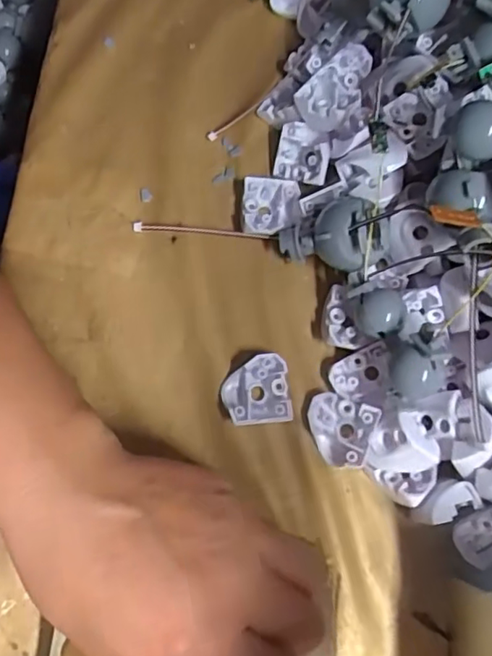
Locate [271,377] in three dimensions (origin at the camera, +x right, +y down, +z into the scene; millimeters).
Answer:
(12, 24, 289)

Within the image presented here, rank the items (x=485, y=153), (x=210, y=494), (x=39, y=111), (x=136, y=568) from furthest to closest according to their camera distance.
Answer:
(x=39, y=111) > (x=485, y=153) > (x=210, y=494) > (x=136, y=568)

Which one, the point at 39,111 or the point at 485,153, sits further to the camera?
the point at 39,111

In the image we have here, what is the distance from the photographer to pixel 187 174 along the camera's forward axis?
0.321 m

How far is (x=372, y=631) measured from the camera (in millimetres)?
280

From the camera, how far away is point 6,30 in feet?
1.925

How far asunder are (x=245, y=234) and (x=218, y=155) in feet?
0.181

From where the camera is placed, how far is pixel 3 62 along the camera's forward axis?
22.57 inches

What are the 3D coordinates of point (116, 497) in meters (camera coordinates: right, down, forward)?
(-0.044, 0.057, 0.198)

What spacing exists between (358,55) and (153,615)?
304 millimetres

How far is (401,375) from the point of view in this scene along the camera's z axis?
0.883 ft

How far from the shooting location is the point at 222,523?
0.206m

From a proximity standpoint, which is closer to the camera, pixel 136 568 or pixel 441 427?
pixel 136 568

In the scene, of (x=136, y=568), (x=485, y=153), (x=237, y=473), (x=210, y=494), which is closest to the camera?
(x=136, y=568)

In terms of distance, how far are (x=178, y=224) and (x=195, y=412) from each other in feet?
0.326

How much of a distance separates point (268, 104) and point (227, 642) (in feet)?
0.889

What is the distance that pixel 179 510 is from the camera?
0.202 m

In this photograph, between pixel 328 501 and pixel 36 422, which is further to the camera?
pixel 328 501

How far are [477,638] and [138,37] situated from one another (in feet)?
1.192

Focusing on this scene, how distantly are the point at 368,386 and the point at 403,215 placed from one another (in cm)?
8.8

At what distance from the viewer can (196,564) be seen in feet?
0.632

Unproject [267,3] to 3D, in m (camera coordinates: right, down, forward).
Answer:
(0.013, -0.202, 0.351)

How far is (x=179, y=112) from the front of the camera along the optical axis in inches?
13.14
